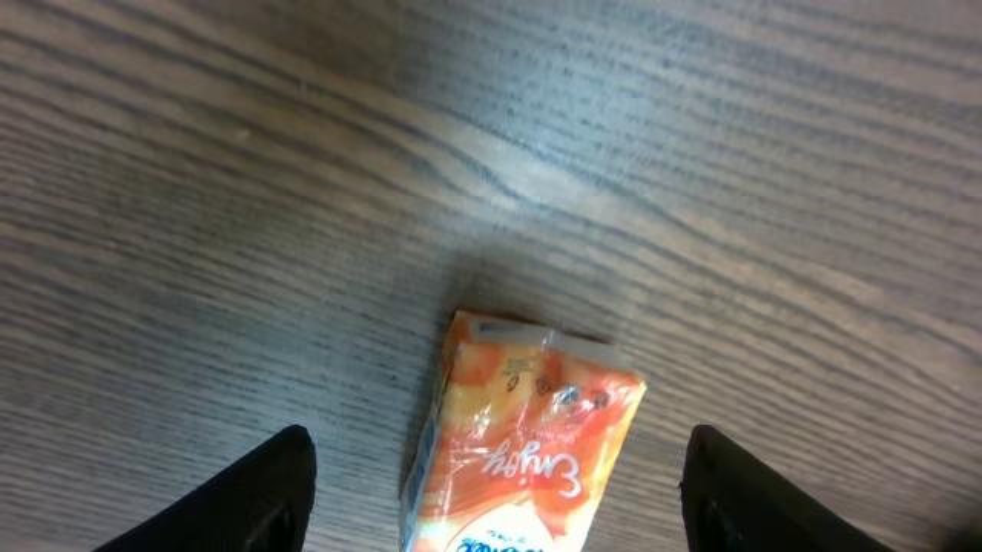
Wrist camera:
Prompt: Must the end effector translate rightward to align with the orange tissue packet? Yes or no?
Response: Yes

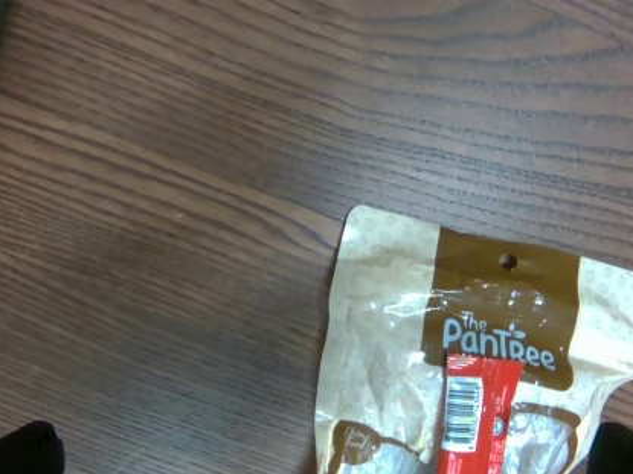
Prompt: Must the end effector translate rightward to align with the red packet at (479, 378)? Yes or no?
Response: Yes

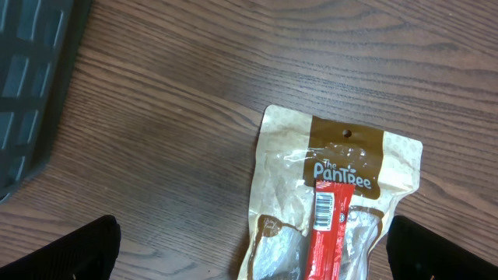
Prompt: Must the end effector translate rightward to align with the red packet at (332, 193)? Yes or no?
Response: Yes

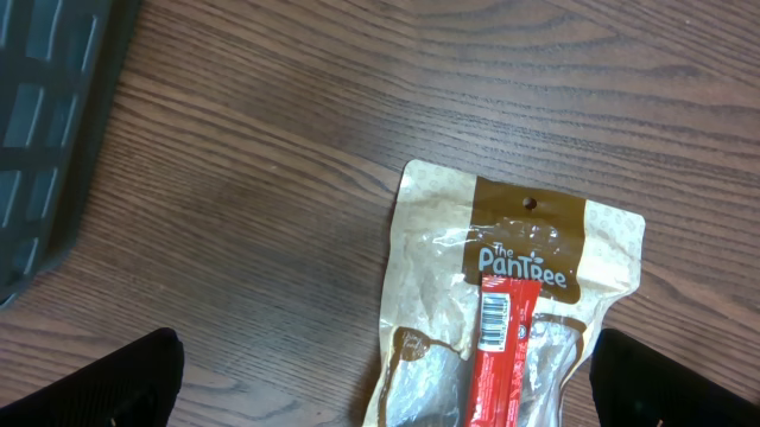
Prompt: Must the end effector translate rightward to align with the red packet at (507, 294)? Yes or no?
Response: Yes

